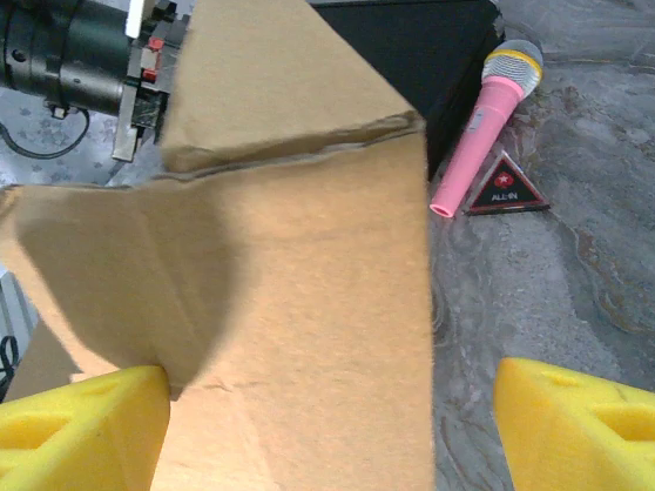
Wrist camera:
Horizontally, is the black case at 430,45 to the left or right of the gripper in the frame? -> right
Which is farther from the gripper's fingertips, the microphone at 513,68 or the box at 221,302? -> the microphone
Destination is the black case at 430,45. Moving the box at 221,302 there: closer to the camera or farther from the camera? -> farther
